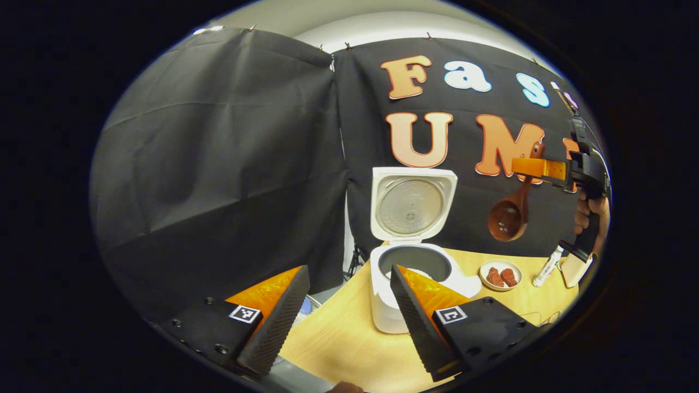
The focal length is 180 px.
Q: Point (x=409, y=131) and the grey inner pot seen at (x=414, y=261): which of them is farther from the lens?
A: Point (x=409, y=131)
Q: So how far away from us is point (x=358, y=101) in this picture, in cm?
A: About 86.5 cm
Q: How far does point (x=428, y=305) lie from the point of view of this shot, in cm?
A: About 7.8 cm
Q: Looking at this photo, would you say point (x=288, y=315) is nearer to the camera than point (x=324, y=71)?
A: Yep
Q: Need to know the nearer one: point (x=428, y=137) or point (x=219, y=169).
A: Point (x=219, y=169)
